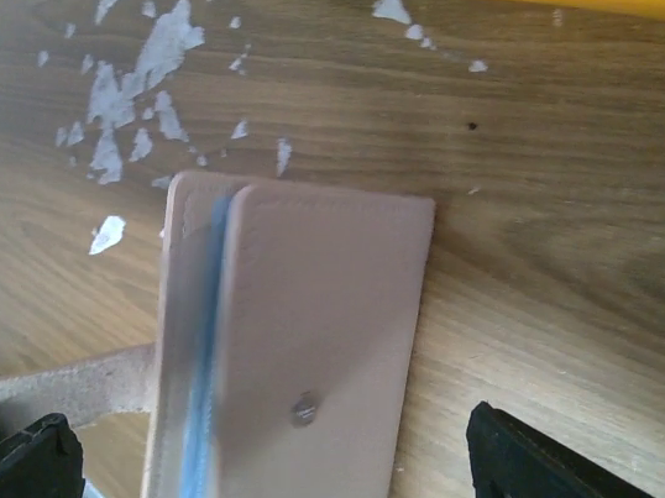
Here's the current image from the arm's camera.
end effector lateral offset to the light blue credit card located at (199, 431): left: 1.7cm
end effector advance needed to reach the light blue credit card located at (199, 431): 1.2cm
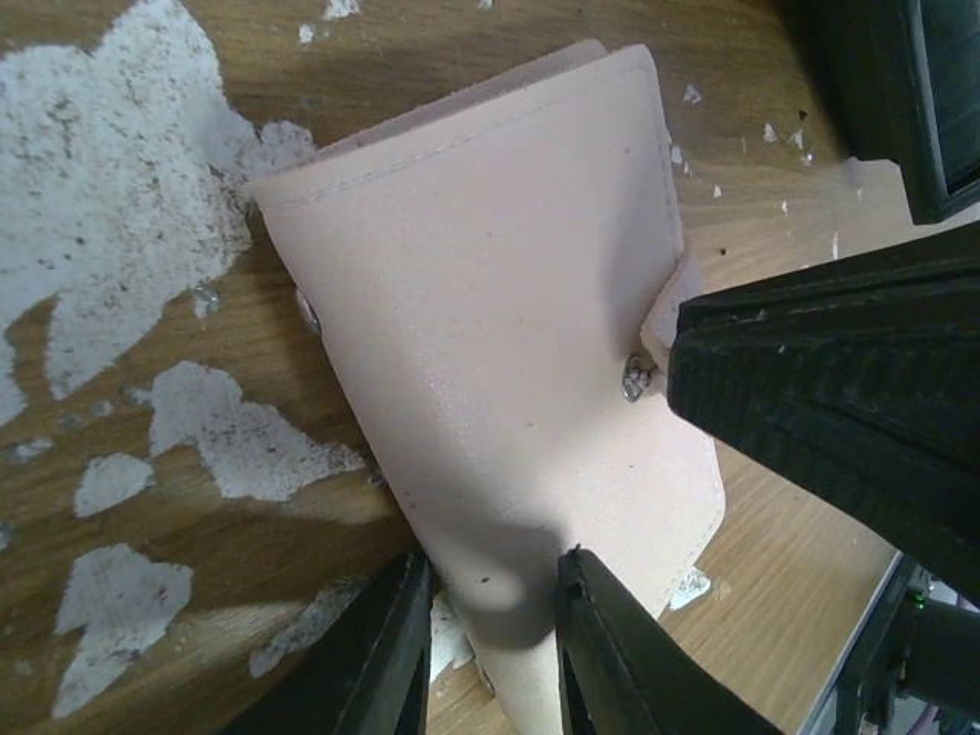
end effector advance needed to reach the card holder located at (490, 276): 0.6cm
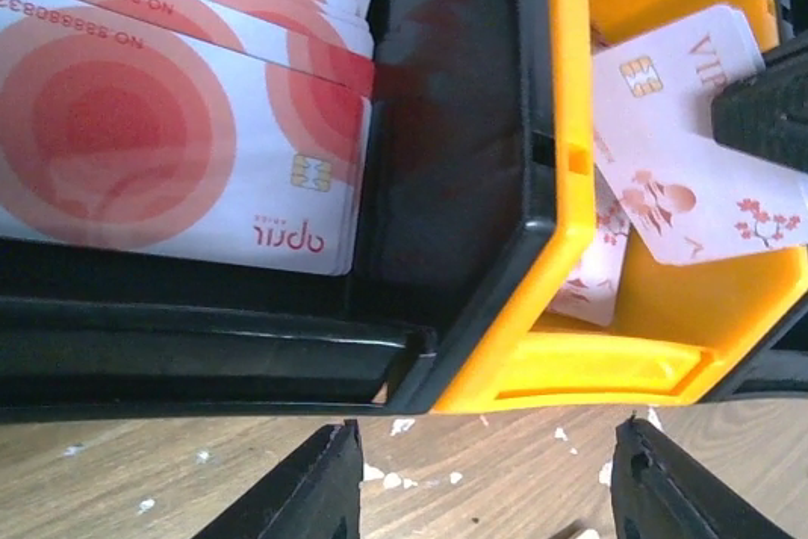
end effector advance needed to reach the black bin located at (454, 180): 6.1cm
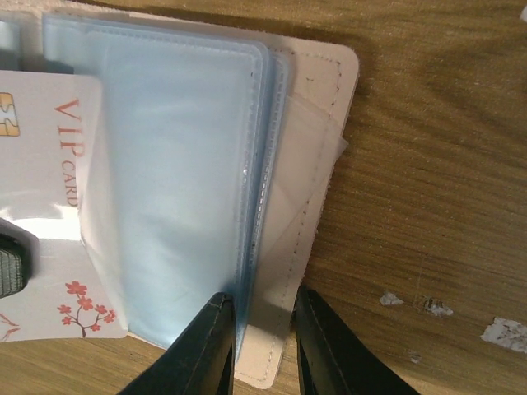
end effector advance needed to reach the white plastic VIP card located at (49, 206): 1.5cm
